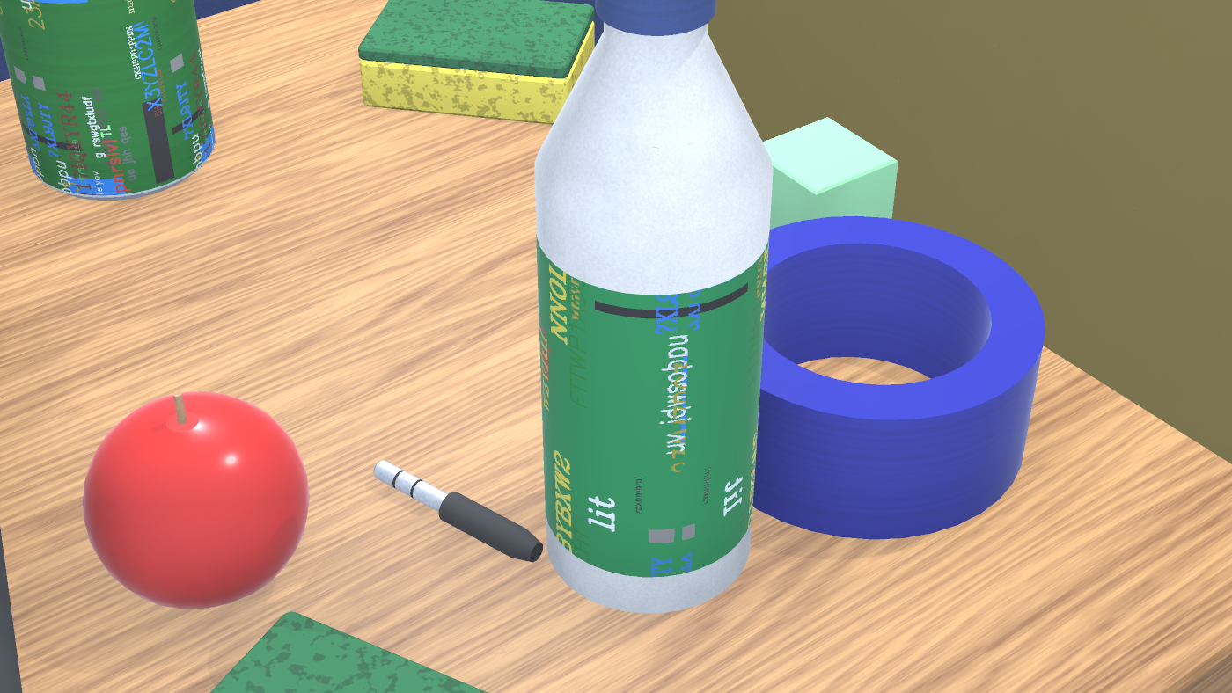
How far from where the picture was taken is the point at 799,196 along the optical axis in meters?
0.650

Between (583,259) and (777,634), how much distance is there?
13.5 centimetres

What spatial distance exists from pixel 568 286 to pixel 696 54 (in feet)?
0.230

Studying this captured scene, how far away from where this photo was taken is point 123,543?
0.499m

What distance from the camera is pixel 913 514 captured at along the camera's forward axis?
0.550 metres

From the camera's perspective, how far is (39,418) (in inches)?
23.71

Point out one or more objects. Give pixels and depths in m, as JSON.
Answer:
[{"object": "sponge", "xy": [476, 57], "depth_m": 0.743}]

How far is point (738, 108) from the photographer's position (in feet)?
1.500

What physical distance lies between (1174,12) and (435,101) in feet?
1.053

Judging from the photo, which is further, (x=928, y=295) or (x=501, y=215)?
(x=501, y=215)

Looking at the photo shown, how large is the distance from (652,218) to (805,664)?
0.147 metres

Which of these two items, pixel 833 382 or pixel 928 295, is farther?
pixel 928 295

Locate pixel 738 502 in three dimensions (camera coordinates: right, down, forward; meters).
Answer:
(0.036, 0.045, 0.521)

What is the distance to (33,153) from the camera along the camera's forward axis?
2.320 feet

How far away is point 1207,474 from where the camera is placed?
57.9 cm

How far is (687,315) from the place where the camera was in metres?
0.465

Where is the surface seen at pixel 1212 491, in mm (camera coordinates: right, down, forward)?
(190, 46, 573)

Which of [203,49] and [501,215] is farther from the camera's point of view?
[203,49]
